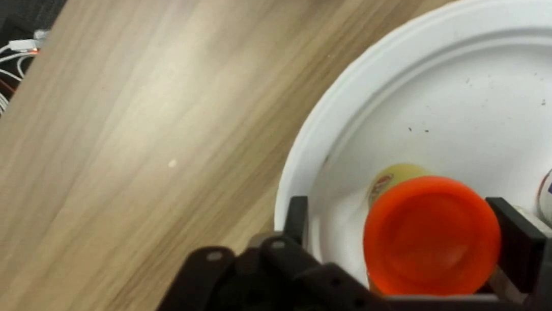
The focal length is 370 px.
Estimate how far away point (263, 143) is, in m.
0.182
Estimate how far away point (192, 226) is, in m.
0.195
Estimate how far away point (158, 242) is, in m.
0.197
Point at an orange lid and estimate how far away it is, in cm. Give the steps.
Pixel: (430, 227)
Edges: (364, 234), (500, 237)
Apparent span = sqrt((500 - 364)**2 + (237 - 234)**2) = 136 px
Physical span ~ 5.0 cm
Distance from the camera = focal length * physical span / apparent span = 370 * 5.0 / 136 = 13.6 cm
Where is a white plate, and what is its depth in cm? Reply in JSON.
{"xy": [502, 86], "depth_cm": 17.6}
